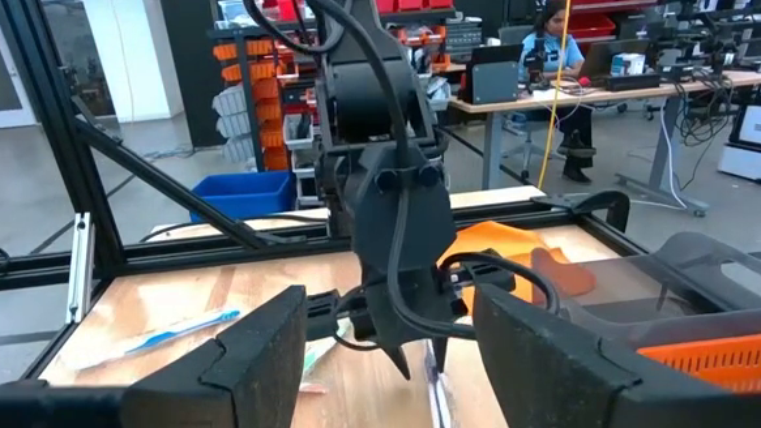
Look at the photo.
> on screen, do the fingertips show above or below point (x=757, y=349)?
above
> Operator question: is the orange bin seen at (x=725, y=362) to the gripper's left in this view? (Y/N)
N
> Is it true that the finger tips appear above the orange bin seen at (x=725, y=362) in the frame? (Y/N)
Y
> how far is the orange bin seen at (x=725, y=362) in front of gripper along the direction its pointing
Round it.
about 18 cm
